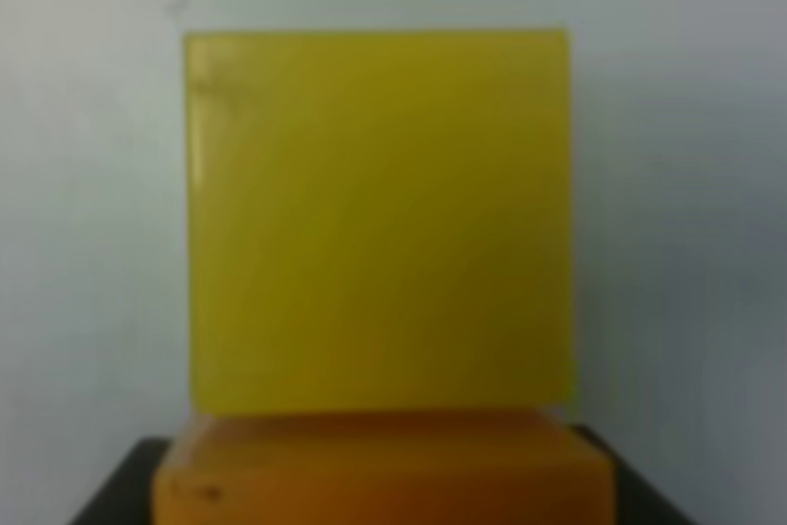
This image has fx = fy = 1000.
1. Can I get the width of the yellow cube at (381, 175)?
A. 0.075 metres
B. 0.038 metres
B. 0.038 metres
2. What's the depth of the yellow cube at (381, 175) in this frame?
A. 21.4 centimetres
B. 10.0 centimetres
B. 10.0 centimetres
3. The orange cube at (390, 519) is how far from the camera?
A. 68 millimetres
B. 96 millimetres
B. 96 millimetres
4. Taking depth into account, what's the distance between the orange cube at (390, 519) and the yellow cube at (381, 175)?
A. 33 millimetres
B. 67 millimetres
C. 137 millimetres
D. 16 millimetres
A. 33 millimetres
